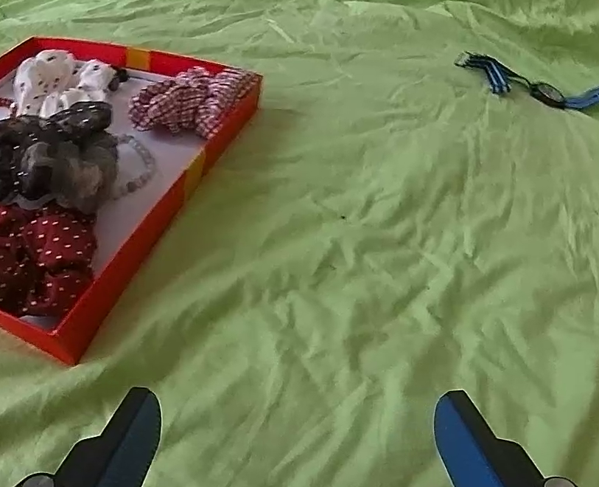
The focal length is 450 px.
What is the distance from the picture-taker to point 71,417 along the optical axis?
0.180 m

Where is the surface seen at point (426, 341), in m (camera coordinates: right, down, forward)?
(0.068, 0.052, 0.232)

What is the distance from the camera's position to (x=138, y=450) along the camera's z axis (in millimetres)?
93

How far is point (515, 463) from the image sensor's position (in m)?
0.078

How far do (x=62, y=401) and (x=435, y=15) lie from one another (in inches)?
22.28

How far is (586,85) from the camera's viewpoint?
478mm

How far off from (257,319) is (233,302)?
1.6cm

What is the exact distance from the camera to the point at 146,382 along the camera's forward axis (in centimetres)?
19.7

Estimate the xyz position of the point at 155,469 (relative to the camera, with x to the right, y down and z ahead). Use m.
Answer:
(-0.063, 0.097, 0.172)

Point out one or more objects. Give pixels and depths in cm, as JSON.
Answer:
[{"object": "watch", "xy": [545, 87], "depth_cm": 47.0}]

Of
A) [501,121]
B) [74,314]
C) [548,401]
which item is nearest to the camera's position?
[74,314]

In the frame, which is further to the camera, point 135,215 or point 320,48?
point 320,48

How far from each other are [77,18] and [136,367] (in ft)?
1.585

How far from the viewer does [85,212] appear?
22.6 centimetres

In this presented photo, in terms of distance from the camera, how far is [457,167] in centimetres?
33.8

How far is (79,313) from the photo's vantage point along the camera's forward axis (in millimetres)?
190

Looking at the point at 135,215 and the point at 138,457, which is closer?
the point at 138,457

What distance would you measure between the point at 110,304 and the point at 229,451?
0.315 feet
